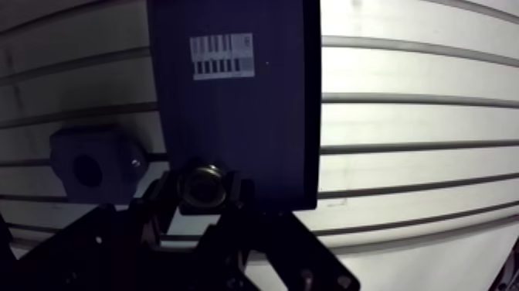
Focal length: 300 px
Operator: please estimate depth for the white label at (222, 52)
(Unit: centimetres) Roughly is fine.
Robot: 23 cm
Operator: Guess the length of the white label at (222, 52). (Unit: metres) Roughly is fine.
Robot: 0.05 m
